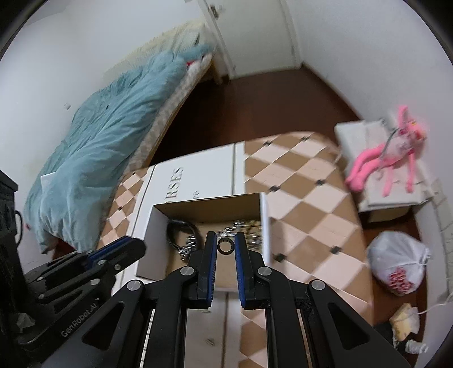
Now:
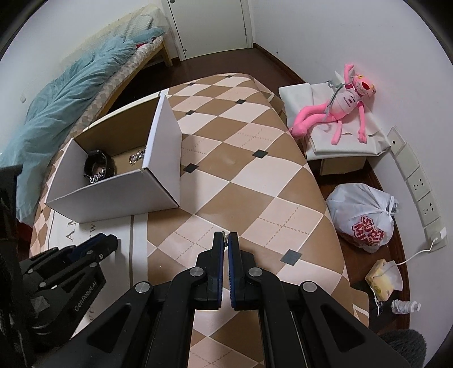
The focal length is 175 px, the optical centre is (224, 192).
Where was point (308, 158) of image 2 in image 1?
[361, 209]
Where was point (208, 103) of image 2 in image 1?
[291, 179]
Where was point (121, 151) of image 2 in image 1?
[205, 221]
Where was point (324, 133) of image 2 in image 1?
[377, 182]
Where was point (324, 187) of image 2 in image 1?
[369, 233]
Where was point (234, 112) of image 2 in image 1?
[316, 196]
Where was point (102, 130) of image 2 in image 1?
[189, 206]
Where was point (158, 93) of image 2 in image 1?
[233, 148]
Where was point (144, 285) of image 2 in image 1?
on the gripper
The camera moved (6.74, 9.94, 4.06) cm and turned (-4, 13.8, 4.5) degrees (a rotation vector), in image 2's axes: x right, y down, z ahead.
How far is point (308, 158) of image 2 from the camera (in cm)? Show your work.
In image 1: (361, 209)
Lens distortion: too large to triangulate
Depth ≈ 49.9 cm
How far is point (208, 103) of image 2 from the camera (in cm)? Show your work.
In image 1: (291, 179)
Lens distortion: too large to triangulate
Depth ≈ 26.5 cm
